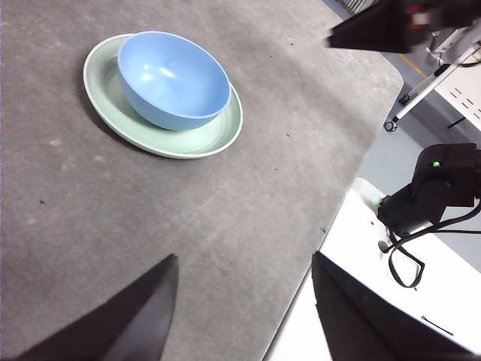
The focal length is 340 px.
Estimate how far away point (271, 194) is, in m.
0.457
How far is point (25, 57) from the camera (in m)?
0.388
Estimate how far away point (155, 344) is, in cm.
10.0
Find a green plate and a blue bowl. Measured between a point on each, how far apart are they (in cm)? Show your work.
Green plate: at (209, 139), depth: about 45.2 cm
Blue bowl: at (176, 86), depth: about 47.0 cm
Offset across the image: about 8.9 cm
Depth offset = 47.0 - 45.2 = 1.8 cm
Straight-line distance = sqrt(offset across the image^2 + depth offset^2) = sqrt(8.9^2 + 1.8^2) = 9.1 cm
